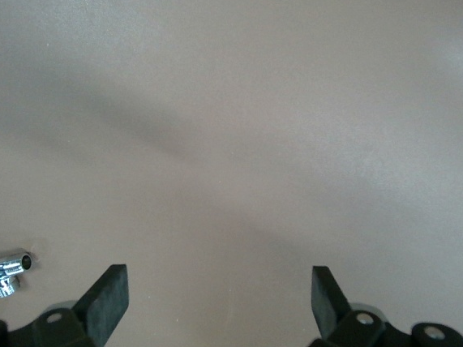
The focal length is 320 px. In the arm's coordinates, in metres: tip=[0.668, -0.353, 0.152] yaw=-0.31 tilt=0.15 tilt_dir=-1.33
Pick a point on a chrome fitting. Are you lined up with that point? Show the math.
Chrome fitting: at (5, 268)
Where the gripper would land: (217, 193)
Gap right in the image ≈ -0.205 m
Gap up in the image ≈ -0.062 m
Image right, in the arm's axes = (cos(yaw), sin(yaw)) = (cos(-0.31), sin(-0.31)) = (0.952, -0.305)
Image up, in the arm's axes = (-sin(yaw), cos(yaw)) = (0.305, 0.952)
Move = gap right × image right + gap up × image up = -0.205 × (0.952, -0.305) + (-0.062) × (0.305, 0.952) = (-0.214, 0.004) m
Goal = tip + move = (0.668, -0.353) + (-0.214, 0.004) = (0.454, -0.349) m
Distance to move = √((-0.214)² + 0.004²) = 0.214 m
Lined up (within 0.02 m)? 0.214 ≥ 0.02, so no
